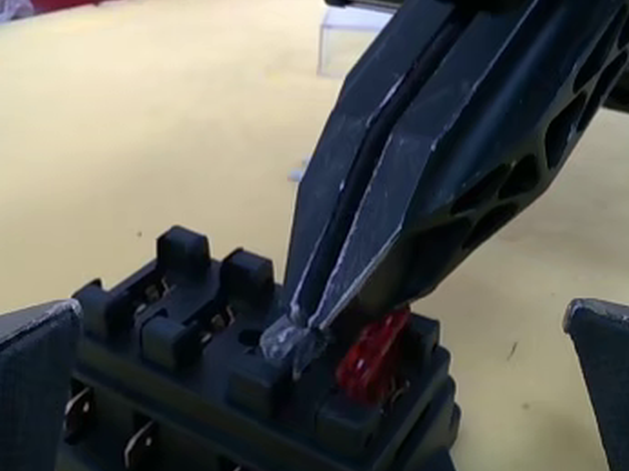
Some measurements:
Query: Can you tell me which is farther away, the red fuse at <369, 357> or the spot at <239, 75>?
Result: The spot at <239, 75> is more distant.
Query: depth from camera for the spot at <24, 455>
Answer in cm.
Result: Somewhere near 7.7 cm.
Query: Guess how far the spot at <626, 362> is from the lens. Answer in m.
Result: Its depth is about 0.091 m.
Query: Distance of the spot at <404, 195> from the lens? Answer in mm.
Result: 103 mm from the camera.
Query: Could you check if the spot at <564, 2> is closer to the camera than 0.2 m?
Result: Yes
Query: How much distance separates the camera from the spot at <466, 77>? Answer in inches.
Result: About 4.2 in from the camera.
